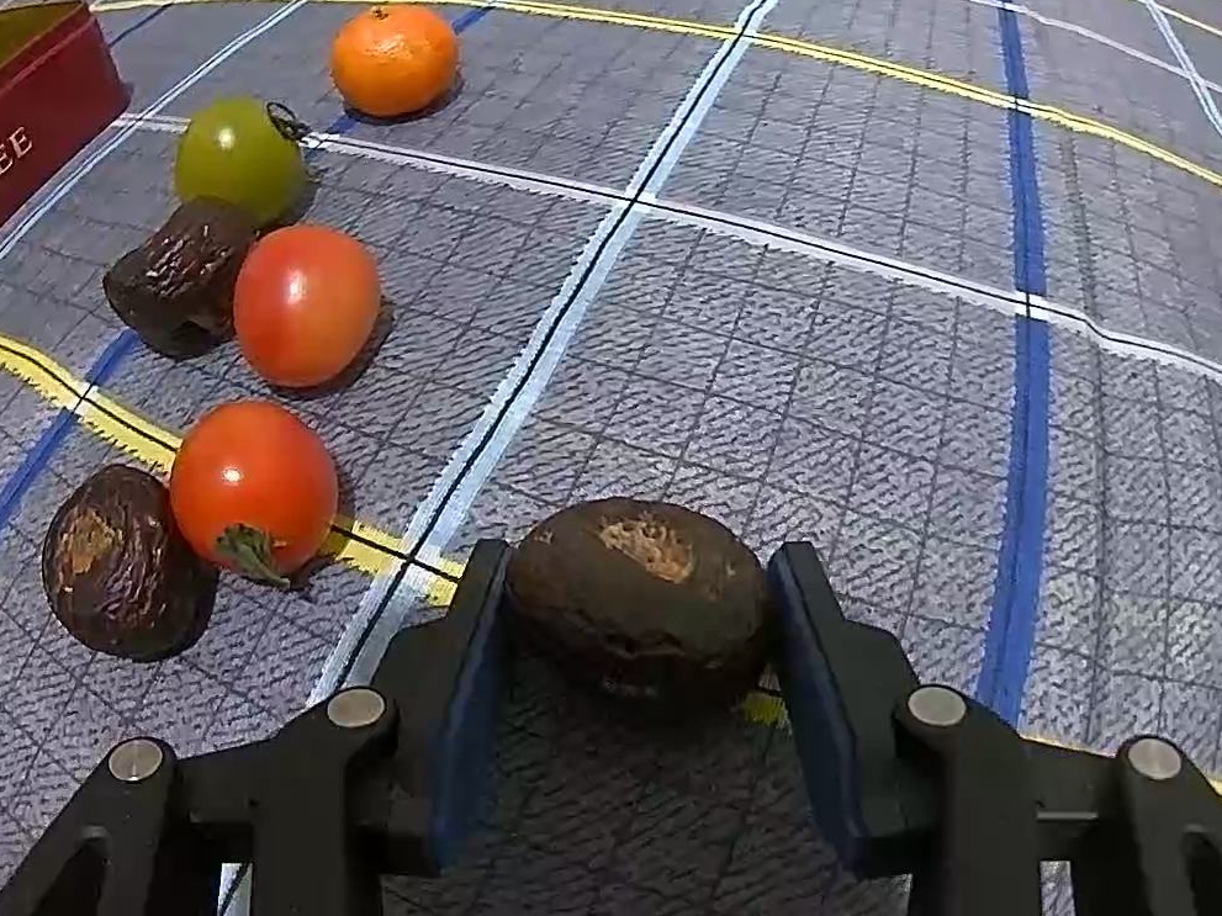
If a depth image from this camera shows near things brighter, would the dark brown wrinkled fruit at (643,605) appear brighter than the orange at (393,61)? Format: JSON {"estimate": "yes"}
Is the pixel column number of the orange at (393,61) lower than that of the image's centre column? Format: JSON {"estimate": "yes"}
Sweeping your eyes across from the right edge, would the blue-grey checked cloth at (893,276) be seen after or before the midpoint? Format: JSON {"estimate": "before"}
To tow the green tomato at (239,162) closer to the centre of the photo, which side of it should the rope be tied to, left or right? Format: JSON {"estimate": "right"}
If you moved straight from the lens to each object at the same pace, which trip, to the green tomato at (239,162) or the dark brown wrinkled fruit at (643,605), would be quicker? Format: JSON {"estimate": "the dark brown wrinkled fruit"}
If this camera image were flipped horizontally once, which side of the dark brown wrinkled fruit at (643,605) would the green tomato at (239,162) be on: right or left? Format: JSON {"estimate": "right"}
